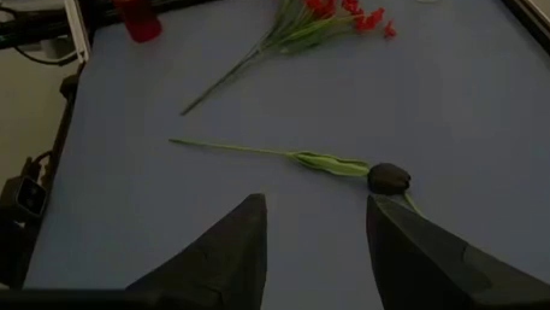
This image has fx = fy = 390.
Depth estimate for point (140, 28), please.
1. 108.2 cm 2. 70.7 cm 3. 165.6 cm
2. 70.7 cm
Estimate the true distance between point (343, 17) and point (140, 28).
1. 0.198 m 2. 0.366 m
2. 0.366 m
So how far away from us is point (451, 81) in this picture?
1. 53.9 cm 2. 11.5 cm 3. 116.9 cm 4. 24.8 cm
1. 53.9 cm
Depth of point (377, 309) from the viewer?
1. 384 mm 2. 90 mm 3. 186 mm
1. 384 mm
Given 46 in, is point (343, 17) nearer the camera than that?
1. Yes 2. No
1. Yes
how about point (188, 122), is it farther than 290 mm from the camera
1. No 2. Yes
2. Yes
